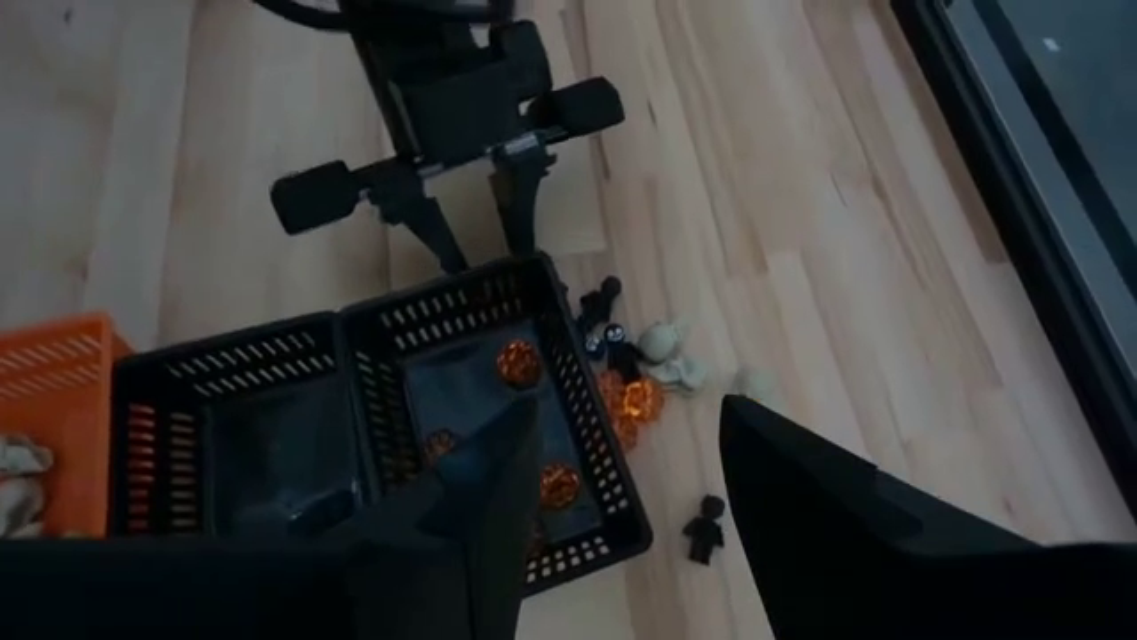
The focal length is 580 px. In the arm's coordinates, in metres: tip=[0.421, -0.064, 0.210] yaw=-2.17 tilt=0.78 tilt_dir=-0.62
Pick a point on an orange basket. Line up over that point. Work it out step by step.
Orange basket: pixel (61, 354)
Where the gripper would land: (586, 525)
Error right in the picture ≈ -0.274 m
Error up in the picture ≈ 0.078 m
Picture right, in the arm's axes = (cos(yaw), sin(yaw)) = (cos(-2.17), sin(-2.17)) = (-0.564, -0.826)
Picture up, in the arm's axes = (-sin(yaw), cos(yaw)) = (0.826, -0.564)
Move = error right · picture right + error up · picture up = -0.274 · (-0.564, -0.826) + 0.078 · (0.826, -0.564) = (0.219, 0.182) m
New position = tip + move = (0.421, -0.064) + (0.219, 0.182) = (0.640, 0.118) m
Distance to move = √(0.219² + 0.182²) = 0.285 m
Already lined up (within 0.02 m)? 0.285 ≥ 0.02, so no
